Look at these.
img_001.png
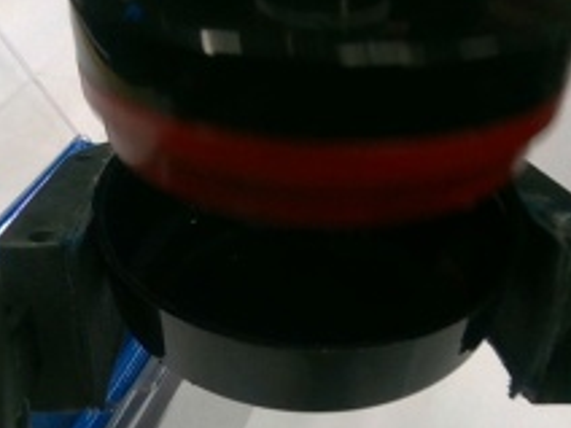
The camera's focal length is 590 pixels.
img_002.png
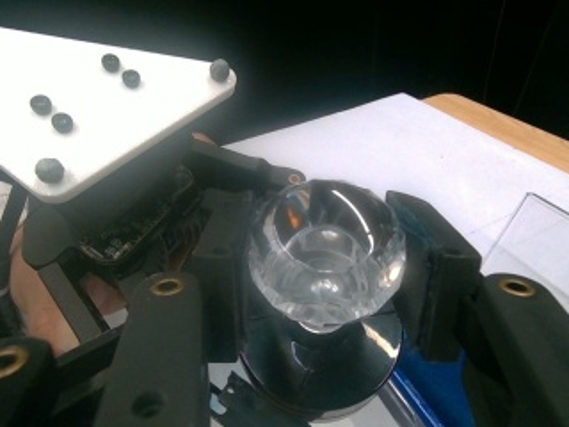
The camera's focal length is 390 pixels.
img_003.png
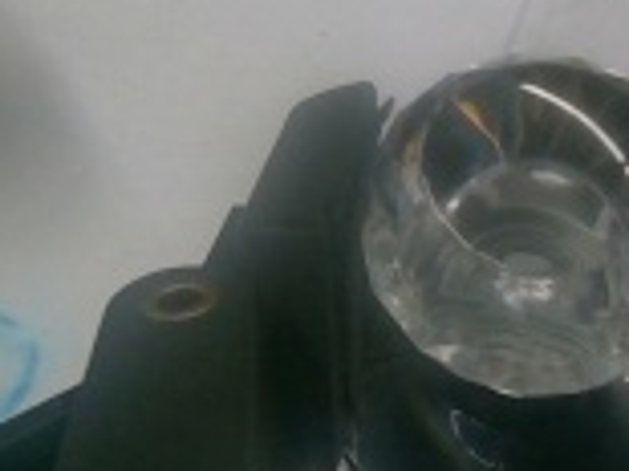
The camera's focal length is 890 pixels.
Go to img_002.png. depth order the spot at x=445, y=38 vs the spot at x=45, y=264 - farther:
spot at x=445, y=38
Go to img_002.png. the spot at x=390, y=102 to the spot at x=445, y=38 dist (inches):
38
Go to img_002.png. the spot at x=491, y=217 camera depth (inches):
14
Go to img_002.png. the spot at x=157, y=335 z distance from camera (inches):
2
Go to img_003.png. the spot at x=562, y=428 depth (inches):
4
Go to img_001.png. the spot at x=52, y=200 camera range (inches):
3
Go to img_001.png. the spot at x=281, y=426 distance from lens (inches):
7
